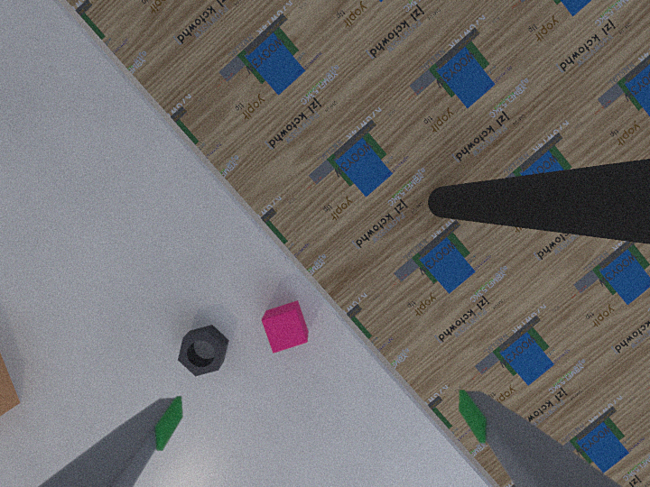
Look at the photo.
**Question:** Verify: TCP axis passes within 5 cm of the block located at <285, 326>. Answer yes or no.
**Answer:** yes

**Question:** According to the camera on the gripper, do we move up or down to point at the spot at pixel <30, 196>?
**Answer:** up

**Question:** Approach-axis distance from fingertips to the block located at <285, 326>, please. Roughly is fine.
**Answer:** 10 cm

**Question:** Ignoring left-right and up-down, how far ahead of the fingers along the gripper's pointing direction is the spot at pixel <30, 196>? Roughly is fine.
**Answer:** 13 cm

